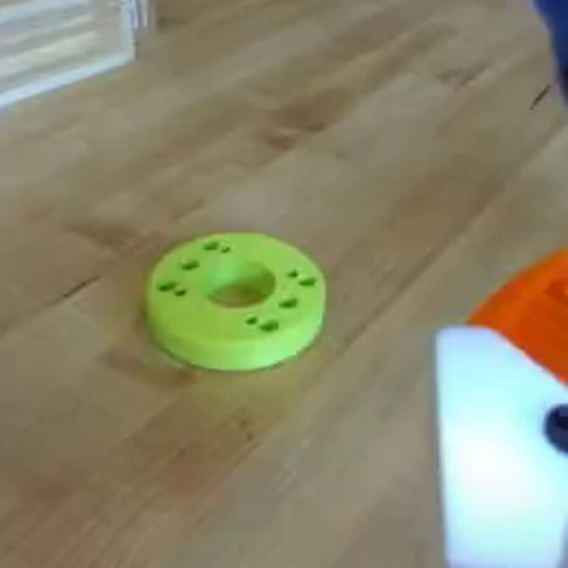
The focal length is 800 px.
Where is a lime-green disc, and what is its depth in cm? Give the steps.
Pixel: (237, 297)
Endpoints: (145, 301), (325, 301)
Size in the image = 325 - 145 = 180 px
Actual size ≈ 8.8 cm
Depth = focal length · actual size / size in the image = 800 · 8.8 / 180 = 39.1 cm
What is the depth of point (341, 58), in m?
0.698
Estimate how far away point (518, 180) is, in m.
0.565
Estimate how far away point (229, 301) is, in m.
0.417
